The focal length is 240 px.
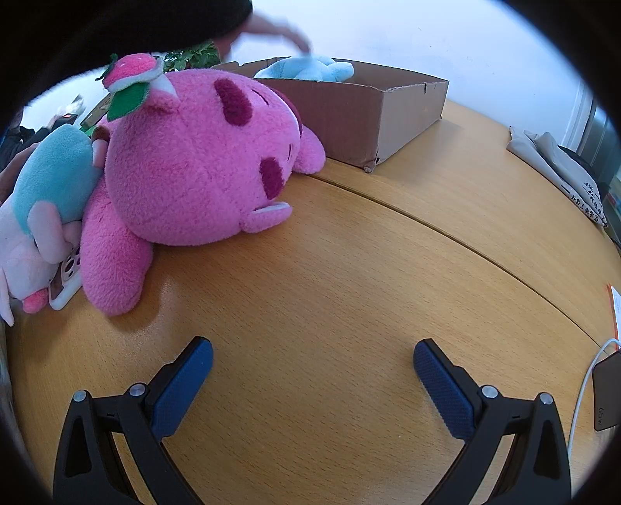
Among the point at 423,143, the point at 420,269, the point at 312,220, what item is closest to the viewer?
the point at 420,269

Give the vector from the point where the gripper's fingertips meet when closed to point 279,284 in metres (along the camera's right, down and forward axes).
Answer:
(-0.020, -0.028, 0.005)

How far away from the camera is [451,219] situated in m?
0.170

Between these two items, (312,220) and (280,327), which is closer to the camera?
(280,327)

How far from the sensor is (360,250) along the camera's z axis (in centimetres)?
14.9

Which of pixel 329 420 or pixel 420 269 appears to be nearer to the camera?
pixel 329 420

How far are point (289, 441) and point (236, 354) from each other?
50 millimetres

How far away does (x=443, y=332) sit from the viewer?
0.114m

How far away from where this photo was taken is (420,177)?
206 mm

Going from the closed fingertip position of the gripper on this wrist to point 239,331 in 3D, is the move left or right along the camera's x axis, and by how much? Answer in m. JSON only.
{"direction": "left", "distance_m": 0.039}

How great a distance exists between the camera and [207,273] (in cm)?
13.9

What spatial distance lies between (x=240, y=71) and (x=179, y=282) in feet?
1.149

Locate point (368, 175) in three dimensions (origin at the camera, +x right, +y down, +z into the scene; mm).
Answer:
(51, -85, 202)

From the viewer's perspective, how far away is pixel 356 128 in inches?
6.46

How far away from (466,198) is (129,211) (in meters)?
0.264

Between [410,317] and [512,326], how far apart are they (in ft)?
0.258

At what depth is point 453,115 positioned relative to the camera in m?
0.415

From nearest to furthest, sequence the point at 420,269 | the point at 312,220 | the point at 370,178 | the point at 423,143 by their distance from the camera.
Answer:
1. the point at 420,269
2. the point at 312,220
3. the point at 370,178
4. the point at 423,143

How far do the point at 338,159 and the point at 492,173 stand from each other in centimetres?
21.9

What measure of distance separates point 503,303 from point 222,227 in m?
0.185

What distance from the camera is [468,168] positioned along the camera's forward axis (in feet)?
0.757

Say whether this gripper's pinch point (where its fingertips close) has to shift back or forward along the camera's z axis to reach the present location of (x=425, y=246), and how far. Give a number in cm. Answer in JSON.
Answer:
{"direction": "forward", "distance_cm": 2.2}

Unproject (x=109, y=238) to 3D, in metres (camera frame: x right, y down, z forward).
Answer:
(-0.115, -0.017, 0.098)

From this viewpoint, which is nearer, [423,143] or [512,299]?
[512,299]

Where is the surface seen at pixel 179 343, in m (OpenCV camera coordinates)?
(-0.073, 0.040, 0.111)

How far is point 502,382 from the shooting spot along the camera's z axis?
9.2cm

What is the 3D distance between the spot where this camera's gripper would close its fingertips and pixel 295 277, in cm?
3.5
